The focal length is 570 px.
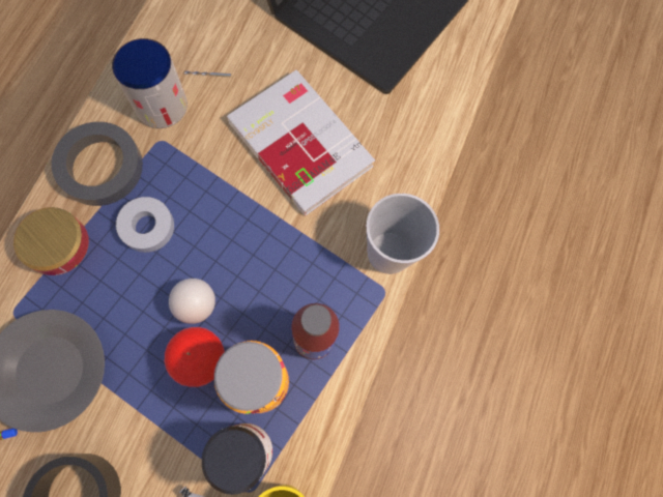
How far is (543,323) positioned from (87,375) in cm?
112.2

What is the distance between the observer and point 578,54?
1668mm

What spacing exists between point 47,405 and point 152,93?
0.408 meters

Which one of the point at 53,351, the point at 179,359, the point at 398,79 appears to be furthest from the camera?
the point at 398,79

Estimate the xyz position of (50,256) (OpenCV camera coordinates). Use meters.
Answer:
(-0.355, 0.010, 0.710)

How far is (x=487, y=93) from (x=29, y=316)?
1.336 metres

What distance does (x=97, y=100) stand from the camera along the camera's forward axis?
0.811 m

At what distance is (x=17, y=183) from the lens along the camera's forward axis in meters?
1.484

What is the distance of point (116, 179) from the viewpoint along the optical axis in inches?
29.67

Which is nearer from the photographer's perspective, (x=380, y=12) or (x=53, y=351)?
(x=53, y=351)

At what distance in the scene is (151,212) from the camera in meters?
0.748

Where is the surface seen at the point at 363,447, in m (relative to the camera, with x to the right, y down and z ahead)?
(0.074, 0.471, 1.343)

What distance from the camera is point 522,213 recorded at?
1.524 m

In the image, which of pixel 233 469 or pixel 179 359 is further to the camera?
pixel 179 359

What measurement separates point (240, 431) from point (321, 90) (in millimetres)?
494

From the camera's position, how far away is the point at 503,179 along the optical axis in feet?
5.080

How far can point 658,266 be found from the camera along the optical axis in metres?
1.500
